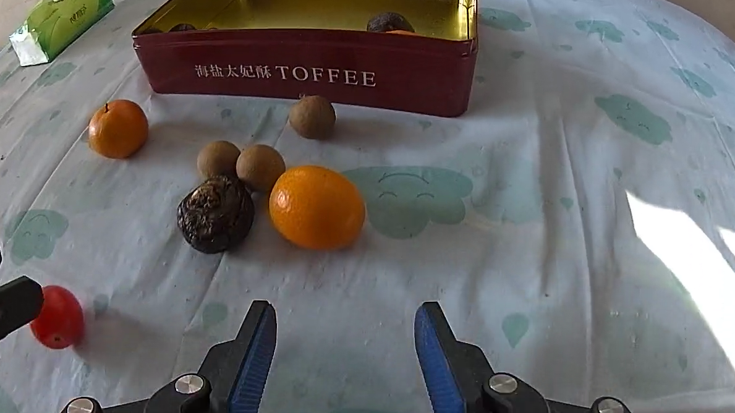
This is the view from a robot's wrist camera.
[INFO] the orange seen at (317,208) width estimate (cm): 4.0
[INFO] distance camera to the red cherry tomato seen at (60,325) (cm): 13.2
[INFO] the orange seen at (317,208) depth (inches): 5.9
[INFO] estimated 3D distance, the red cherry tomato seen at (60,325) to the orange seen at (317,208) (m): 0.131
